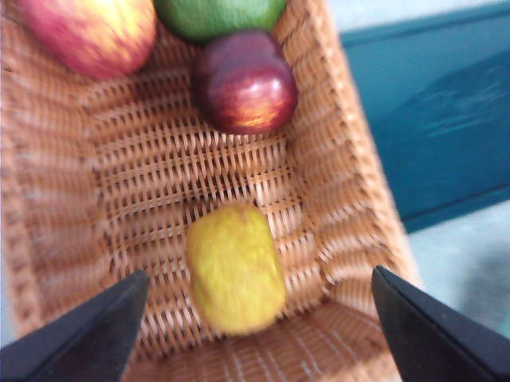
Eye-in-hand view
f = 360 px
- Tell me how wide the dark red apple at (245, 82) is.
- Around 6.0 cm
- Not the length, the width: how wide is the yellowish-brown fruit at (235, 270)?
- Around 4.8 cm
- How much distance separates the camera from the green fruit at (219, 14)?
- Around 21.9 cm
